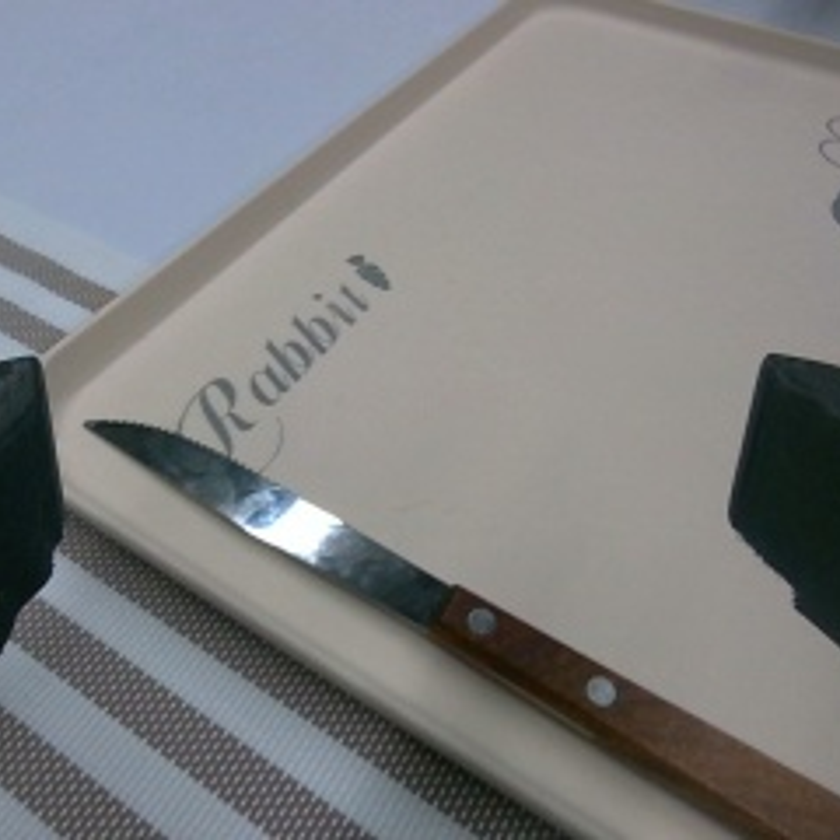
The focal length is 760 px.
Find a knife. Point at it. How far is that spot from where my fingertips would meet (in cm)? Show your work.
Where the fingertips would meet: pixel (411, 433), depth: about 11.2 cm
Knife: pixel (425, 593), depth: about 17.9 cm
Ahead = object depth - fingertip depth = 17.9 - 11.2 = 6.7 cm
Right of the fingertips: about 0.9 cm
Down from the fingertips: about 3.9 cm
Straight-line distance = sqrt(ahead^2 + right^2 + down^2) = sqrt(6.7^2 + 0.9^2 + 3.9^2) = 7.8 cm
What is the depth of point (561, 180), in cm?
29.8
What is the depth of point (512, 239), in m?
0.27
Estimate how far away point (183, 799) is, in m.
0.15
